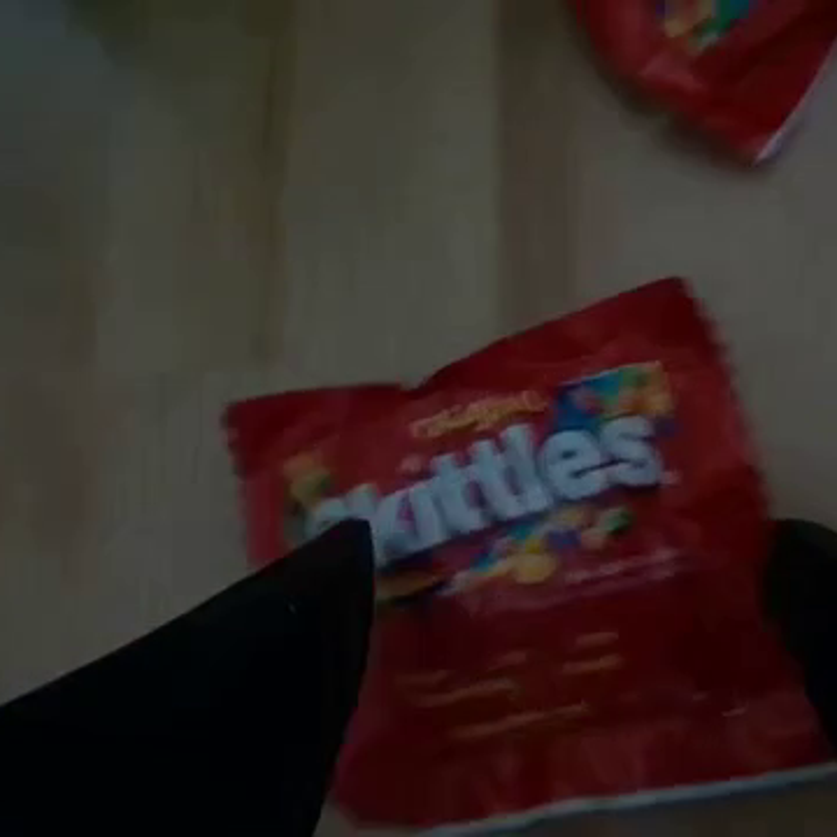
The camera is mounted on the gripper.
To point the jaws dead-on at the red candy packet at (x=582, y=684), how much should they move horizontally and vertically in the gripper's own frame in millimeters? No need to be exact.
left by 1 and down by 16

